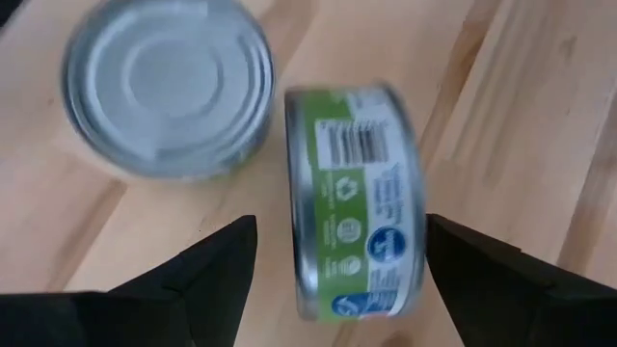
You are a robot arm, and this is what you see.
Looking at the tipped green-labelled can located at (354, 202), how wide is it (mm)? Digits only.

34

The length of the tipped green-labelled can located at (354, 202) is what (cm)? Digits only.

6.6

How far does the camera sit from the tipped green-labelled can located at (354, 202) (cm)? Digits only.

7.8

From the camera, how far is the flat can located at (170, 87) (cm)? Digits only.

13.1

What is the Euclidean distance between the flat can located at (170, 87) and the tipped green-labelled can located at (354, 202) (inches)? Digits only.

3.9

